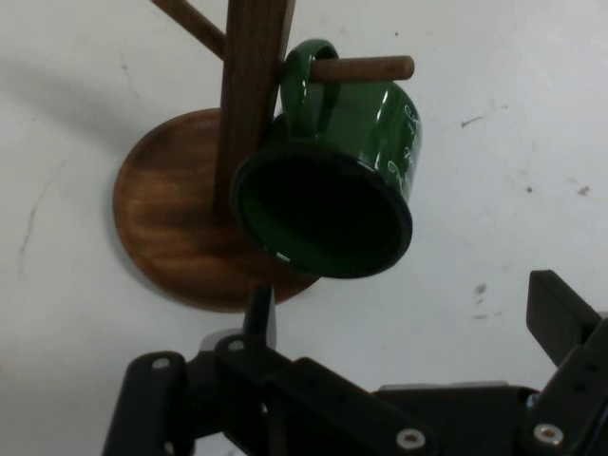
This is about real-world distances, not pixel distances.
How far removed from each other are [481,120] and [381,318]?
19.8 cm

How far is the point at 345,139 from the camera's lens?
266 mm

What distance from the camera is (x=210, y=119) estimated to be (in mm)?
401

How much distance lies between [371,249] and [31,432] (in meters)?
0.198

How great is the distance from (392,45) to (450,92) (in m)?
0.063

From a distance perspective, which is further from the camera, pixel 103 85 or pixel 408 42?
pixel 408 42

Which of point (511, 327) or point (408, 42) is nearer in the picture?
point (511, 327)

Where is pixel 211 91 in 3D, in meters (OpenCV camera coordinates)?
(-0.068, -0.099, 0.419)

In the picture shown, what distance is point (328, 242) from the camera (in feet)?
1.084

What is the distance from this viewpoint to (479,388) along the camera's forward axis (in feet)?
0.376

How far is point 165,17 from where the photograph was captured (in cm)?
44.1

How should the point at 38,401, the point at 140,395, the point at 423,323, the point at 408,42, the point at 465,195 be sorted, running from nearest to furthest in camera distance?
1. the point at 140,395
2. the point at 38,401
3. the point at 423,323
4. the point at 465,195
5. the point at 408,42

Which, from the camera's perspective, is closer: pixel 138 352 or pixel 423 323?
pixel 138 352

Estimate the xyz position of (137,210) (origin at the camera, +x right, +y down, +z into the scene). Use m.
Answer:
(-0.104, -0.010, 0.359)

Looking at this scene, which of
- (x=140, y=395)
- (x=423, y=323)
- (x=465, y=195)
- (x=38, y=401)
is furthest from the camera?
(x=465, y=195)

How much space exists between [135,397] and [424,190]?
0.333 m

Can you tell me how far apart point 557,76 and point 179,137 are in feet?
1.096

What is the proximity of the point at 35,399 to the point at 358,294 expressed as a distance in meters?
0.193

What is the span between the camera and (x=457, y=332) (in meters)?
0.372

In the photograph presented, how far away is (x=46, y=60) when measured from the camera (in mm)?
402

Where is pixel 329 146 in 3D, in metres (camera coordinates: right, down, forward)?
(0.011, -0.037, 0.261)

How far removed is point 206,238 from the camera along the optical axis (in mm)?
360

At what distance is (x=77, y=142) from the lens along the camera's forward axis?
377 millimetres
